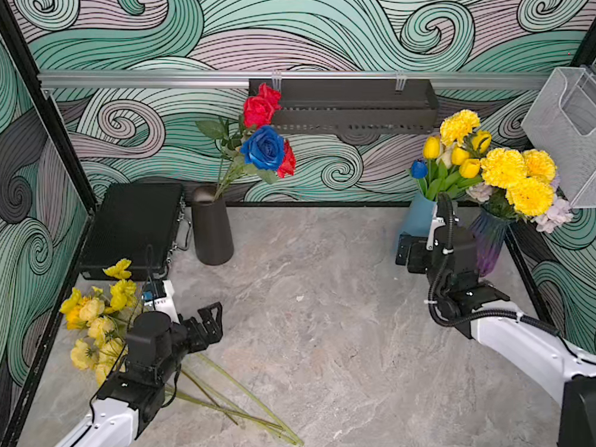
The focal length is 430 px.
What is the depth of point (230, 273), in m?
1.094
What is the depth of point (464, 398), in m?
0.885
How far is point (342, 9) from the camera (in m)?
0.871
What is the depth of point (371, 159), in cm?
118.0
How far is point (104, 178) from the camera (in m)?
1.217
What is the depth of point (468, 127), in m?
0.753
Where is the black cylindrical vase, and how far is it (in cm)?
(210, 213), 98.9 cm
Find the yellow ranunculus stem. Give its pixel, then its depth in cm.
(121, 292), 96.9 cm
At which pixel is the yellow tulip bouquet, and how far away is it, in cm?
(449, 165), 89.2 cm
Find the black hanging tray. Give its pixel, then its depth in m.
(359, 110), 0.963 m
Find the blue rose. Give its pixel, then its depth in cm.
(265, 149), 70.5 cm
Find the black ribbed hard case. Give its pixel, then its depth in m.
(135, 215), 1.188 m
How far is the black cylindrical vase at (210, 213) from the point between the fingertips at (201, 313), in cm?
24.2
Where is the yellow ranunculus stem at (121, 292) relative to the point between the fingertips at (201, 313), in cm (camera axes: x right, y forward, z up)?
-19.7, 10.4, 2.9
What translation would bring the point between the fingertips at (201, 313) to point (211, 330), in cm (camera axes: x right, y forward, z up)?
3.3, -9.2, -1.6
